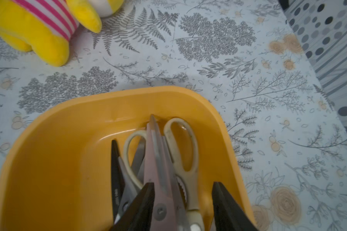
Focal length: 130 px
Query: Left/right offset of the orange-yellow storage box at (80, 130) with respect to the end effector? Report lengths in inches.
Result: left 3.9 inches
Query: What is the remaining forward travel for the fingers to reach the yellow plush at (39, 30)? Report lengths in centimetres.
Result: around 10.2 centimetres
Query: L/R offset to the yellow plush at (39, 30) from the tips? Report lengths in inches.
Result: left 6.2 inches
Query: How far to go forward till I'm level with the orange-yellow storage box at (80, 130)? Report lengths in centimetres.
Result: around 4.1 centimetres
